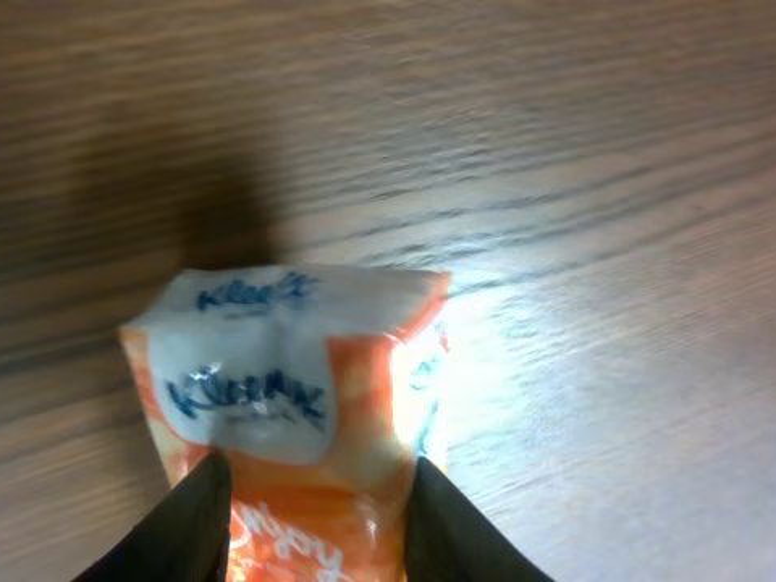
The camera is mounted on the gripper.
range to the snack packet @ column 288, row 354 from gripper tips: 30 mm.
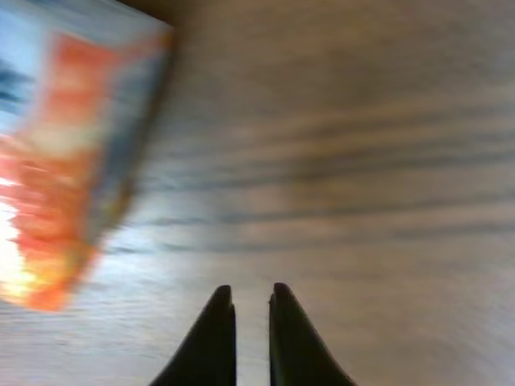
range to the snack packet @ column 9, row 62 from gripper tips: 73 mm.
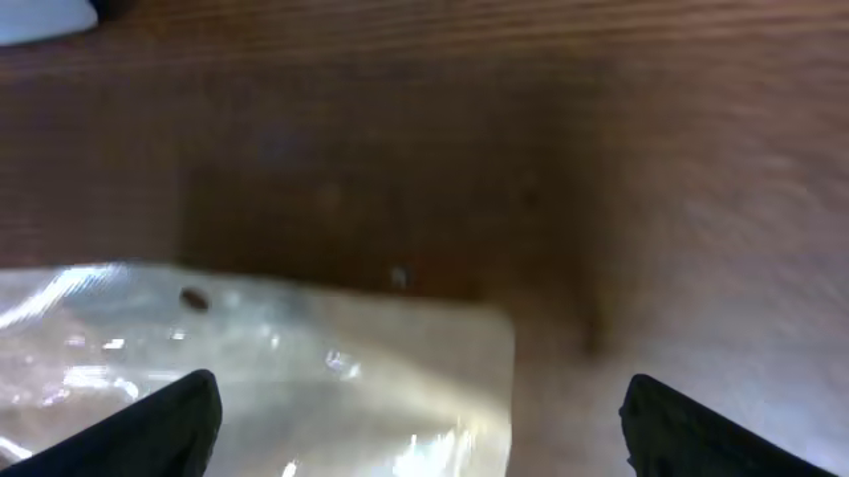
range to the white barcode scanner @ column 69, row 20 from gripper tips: 155 mm.
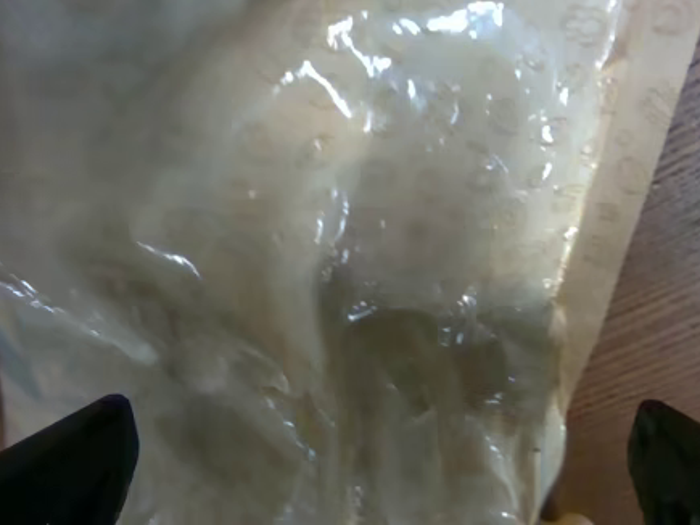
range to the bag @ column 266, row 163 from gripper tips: 53 mm.
